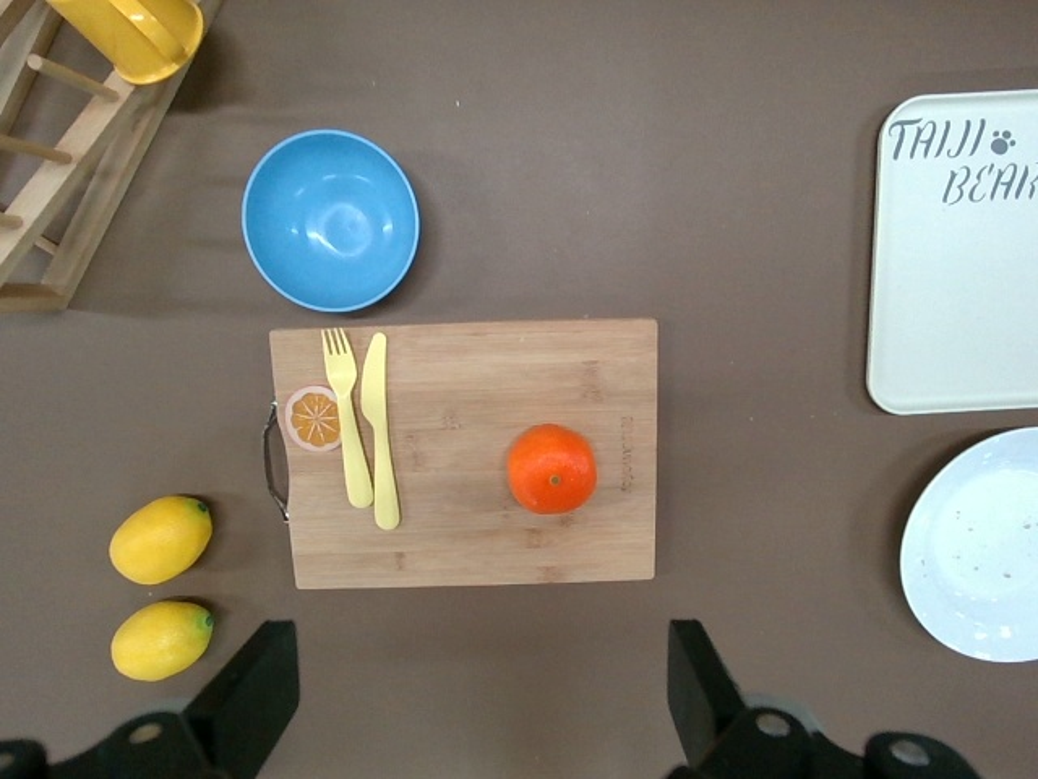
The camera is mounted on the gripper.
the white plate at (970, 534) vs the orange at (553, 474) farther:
The white plate
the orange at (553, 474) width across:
2.8 in
